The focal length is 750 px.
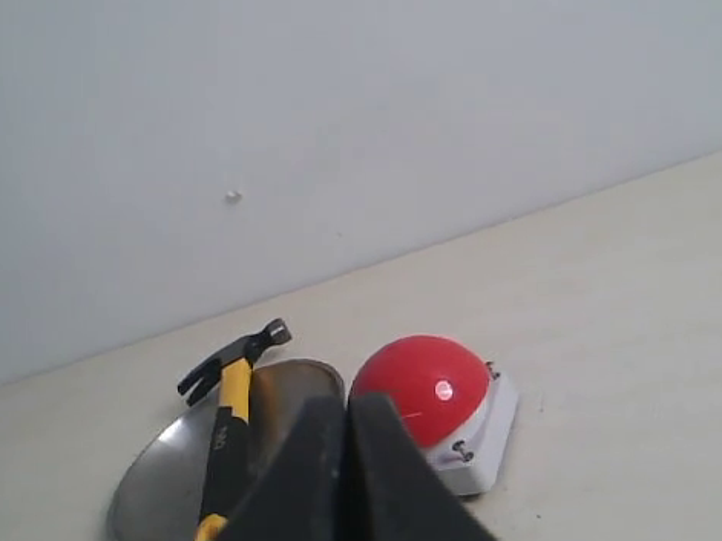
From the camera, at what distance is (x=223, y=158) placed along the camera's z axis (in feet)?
2.364

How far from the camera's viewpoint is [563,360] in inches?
19.50

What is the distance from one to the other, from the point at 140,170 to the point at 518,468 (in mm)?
488

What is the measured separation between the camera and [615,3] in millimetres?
575

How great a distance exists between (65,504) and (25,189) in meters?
0.333

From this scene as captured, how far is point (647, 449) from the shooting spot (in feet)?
1.324

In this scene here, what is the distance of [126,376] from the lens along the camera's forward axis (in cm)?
83.3

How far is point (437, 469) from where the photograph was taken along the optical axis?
0.425 metres

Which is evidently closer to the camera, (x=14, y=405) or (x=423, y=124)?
(x=423, y=124)

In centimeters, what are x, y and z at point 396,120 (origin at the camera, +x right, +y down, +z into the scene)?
(3.1, -13.3, 66.3)

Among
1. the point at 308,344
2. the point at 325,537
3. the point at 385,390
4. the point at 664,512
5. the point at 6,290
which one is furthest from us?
the point at 6,290

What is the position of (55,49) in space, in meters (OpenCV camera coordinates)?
(-0.282, -0.204, 0.689)

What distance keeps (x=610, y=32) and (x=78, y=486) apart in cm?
58.7

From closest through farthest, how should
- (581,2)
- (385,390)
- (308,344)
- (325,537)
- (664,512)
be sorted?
1. (325,537)
2. (664,512)
3. (385,390)
4. (581,2)
5. (308,344)

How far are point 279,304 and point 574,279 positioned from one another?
1.090ft

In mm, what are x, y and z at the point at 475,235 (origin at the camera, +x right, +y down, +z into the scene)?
(107, -33, 708)

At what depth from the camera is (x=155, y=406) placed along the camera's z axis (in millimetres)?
734

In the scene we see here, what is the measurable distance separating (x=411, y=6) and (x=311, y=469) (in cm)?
56.4

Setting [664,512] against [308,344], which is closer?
[664,512]

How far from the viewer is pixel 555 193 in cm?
67.5

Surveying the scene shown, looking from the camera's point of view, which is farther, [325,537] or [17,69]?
[17,69]

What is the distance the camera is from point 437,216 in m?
0.711

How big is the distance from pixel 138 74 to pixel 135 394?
324 mm
